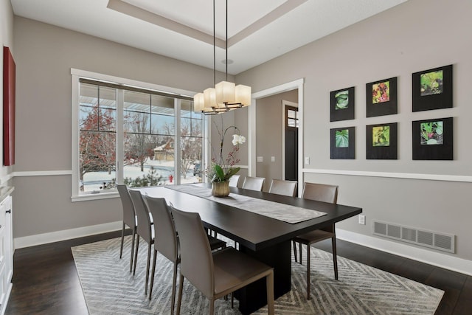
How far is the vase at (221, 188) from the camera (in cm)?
261.1
